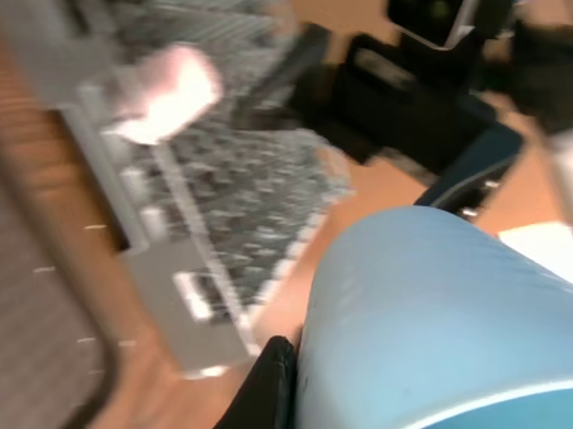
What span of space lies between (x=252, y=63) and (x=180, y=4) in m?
0.183

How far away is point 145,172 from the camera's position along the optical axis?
0.380 m

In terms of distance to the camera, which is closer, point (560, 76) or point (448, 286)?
point (448, 286)

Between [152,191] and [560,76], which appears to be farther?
[152,191]

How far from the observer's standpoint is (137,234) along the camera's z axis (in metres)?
0.397

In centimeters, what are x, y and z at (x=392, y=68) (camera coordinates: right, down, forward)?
(5.9, -8.2, 22.9)

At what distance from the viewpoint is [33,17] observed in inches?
13.53

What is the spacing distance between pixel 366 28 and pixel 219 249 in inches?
22.26

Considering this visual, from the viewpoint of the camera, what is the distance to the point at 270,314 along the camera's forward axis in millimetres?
652

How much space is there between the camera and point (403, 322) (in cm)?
7.0

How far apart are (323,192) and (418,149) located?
0.594m

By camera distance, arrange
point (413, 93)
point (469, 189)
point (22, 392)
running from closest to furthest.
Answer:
point (469, 189), point (413, 93), point (22, 392)

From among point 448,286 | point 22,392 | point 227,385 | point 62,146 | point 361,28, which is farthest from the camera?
point 361,28

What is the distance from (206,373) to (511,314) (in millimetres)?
433

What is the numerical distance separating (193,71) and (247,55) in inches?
14.67

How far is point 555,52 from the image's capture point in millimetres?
242

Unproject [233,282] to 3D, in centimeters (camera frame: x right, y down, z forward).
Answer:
(-6.9, 8.9, 54.1)

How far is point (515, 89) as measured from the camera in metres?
0.254

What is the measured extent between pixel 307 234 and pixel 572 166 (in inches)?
19.37

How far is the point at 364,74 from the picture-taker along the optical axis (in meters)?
0.242

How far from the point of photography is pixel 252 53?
2.404 ft

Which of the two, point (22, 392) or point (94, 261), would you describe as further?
point (94, 261)

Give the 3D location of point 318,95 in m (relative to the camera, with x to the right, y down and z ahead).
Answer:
(0.020, -0.075, 0.259)
